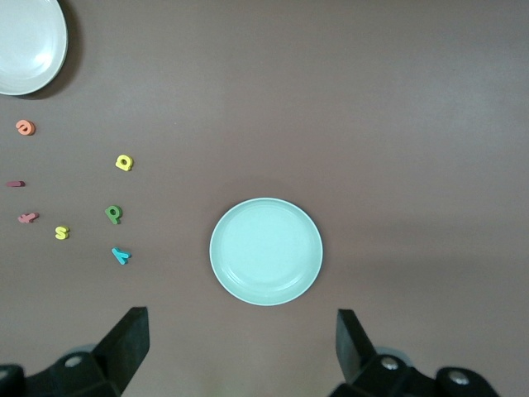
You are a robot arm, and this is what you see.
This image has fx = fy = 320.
From where the picture was taken, the pale mint-green plate is about 58.2 cm away.
Side to side, the width of the pale mint-green plate is about 19.9 cm.
